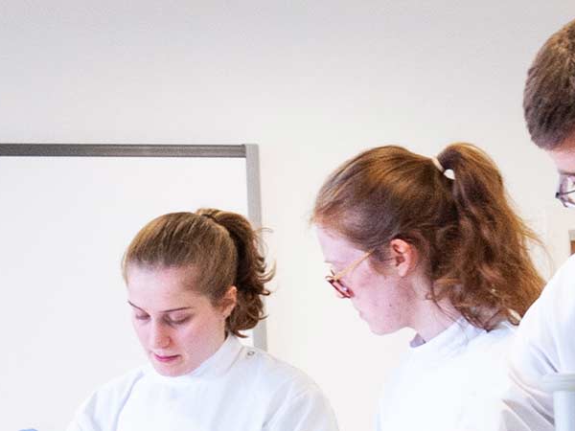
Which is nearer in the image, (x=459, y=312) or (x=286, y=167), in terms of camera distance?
(x=459, y=312)

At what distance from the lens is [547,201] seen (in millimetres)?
3605

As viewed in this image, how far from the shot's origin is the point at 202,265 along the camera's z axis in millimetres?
2408

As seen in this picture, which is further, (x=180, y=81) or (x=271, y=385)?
(x=180, y=81)

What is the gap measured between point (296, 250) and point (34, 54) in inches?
31.0

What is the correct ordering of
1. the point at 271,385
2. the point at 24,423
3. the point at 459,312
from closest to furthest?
the point at 459,312
the point at 271,385
the point at 24,423

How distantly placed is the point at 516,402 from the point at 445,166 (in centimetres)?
45

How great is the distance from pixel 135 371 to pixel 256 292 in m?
0.26

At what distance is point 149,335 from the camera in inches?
95.5

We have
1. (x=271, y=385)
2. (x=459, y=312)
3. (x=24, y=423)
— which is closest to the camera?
(x=459, y=312)

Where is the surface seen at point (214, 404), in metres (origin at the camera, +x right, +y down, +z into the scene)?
(-0.12, 0.32, 2.39)

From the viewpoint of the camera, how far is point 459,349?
1.97 meters

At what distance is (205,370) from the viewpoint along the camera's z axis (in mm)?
2424

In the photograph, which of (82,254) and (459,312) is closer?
(459,312)

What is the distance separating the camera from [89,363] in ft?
11.0

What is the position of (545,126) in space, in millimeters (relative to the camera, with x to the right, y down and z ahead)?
(274, -94, 1539)

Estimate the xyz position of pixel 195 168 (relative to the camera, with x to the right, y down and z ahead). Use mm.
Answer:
(-222, -114, 3427)

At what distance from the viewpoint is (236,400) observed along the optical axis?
2376 mm

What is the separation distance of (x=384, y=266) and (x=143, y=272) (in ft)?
1.79

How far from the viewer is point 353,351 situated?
3507 mm

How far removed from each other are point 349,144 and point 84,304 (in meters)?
0.76

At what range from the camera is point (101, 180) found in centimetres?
337

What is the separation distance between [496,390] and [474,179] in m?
0.34
